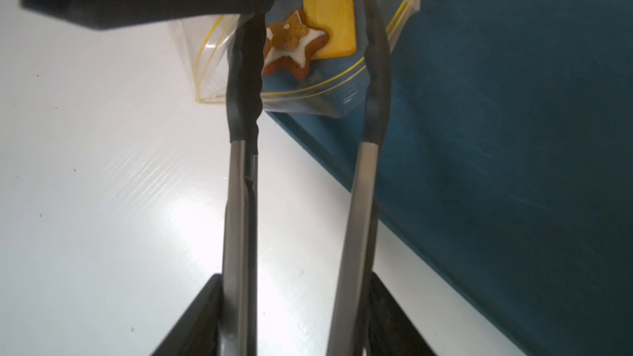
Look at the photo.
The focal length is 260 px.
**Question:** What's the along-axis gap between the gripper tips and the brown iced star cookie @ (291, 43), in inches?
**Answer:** 5.0

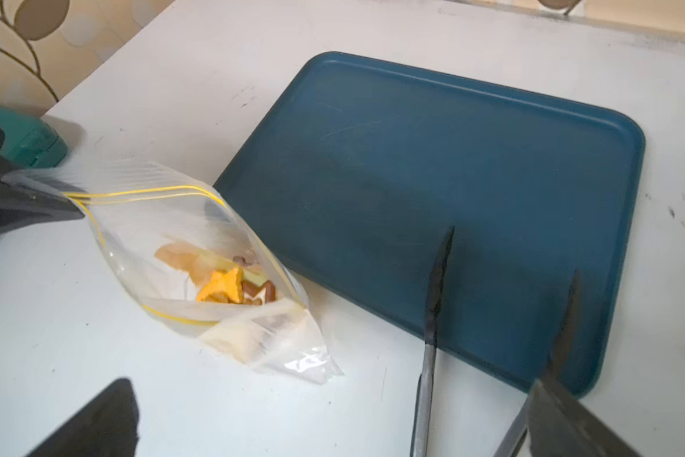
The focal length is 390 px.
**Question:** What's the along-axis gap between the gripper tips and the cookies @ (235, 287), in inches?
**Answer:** 5.5

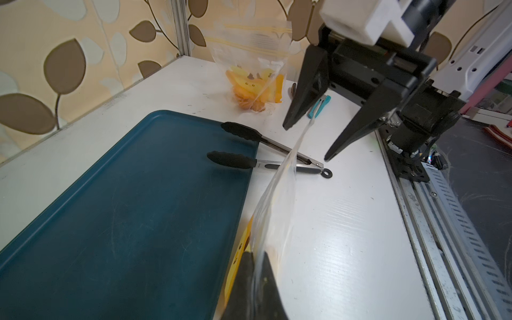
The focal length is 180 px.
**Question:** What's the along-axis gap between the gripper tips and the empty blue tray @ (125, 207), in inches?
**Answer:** 5.9

